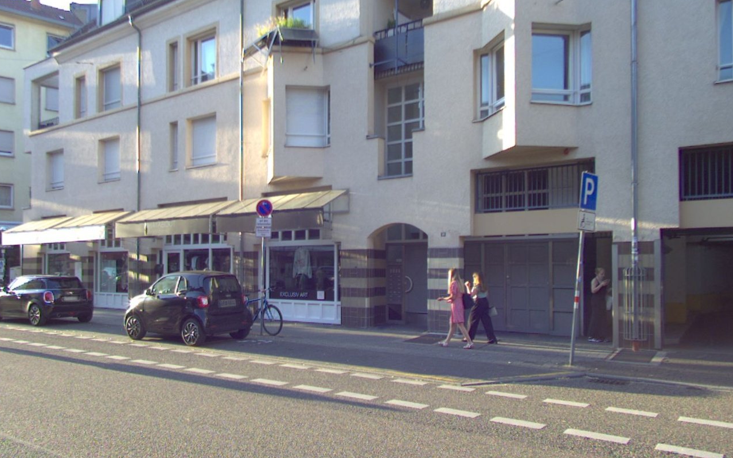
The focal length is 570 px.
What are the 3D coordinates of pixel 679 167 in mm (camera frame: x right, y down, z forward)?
(5842, -1099, 11684)

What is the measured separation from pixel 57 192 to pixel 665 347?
22121 mm

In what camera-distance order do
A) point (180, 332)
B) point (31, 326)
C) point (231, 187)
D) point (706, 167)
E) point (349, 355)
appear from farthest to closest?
1. point (231, 187)
2. point (31, 326)
3. point (706, 167)
4. point (180, 332)
5. point (349, 355)

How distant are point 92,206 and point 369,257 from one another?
12679 mm

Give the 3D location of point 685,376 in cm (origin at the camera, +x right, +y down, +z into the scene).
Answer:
(480, 219, 927)

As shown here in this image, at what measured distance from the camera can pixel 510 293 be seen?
14521 millimetres

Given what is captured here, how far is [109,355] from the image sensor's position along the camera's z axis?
397 inches

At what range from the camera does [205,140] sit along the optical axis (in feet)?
61.3

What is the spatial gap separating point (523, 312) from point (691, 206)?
428cm

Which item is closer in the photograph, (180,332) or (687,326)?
(180,332)

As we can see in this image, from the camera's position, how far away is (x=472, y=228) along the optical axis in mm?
13721

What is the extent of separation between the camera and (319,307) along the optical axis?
1598 centimetres

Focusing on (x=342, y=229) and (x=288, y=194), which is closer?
(x=342, y=229)

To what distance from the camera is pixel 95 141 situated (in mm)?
21569

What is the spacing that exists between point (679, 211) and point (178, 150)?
14508mm

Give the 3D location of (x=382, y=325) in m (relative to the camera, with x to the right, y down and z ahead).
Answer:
(0.42, 2.61, 15.85)

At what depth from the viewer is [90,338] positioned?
13046 millimetres

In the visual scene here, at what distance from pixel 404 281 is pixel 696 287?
32.7 feet

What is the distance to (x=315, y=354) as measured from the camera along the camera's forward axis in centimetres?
1093

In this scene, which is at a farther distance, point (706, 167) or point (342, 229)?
point (342, 229)

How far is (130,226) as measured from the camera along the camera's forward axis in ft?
58.8

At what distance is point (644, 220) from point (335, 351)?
6.48 m

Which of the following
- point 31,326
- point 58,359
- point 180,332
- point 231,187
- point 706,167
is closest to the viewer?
point 58,359
